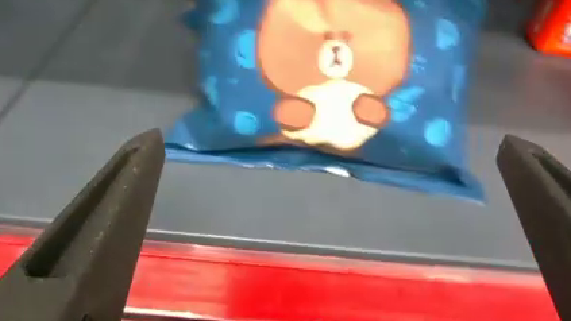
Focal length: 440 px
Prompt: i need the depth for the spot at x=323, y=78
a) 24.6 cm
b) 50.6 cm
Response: a) 24.6 cm

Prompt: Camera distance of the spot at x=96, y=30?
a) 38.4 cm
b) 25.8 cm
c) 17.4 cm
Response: a) 38.4 cm

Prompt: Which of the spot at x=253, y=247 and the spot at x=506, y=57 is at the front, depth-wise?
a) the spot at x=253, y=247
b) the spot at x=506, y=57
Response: a) the spot at x=253, y=247

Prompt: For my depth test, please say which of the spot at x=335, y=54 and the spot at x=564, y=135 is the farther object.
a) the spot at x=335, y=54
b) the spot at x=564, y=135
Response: b) the spot at x=564, y=135

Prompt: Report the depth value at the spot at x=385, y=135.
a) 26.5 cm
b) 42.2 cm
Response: a) 26.5 cm

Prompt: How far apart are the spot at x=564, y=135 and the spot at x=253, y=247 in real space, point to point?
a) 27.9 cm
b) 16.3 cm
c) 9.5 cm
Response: a) 27.9 cm

